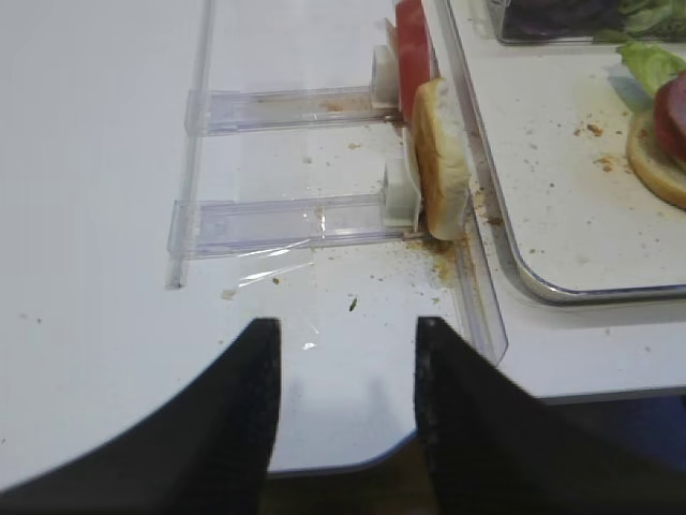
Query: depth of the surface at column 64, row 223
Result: Approx. 33.4 cm
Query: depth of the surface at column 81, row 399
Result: Approx. 27.2 cm
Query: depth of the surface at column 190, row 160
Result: Approx. 36.1 cm
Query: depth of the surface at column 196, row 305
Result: Approx. 30.1 cm
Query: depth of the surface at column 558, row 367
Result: Approx. 27.7 cm
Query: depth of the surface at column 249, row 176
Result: Approx. 35.2 cm
